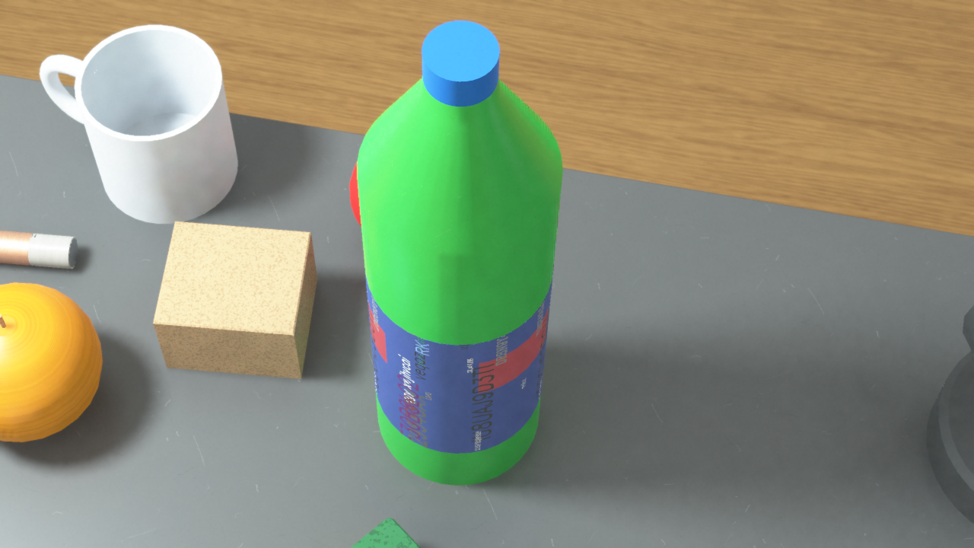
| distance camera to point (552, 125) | 2129 mm |
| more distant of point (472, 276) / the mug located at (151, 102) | the mug located at (151, 102) |
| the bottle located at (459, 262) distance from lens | 695 mm |
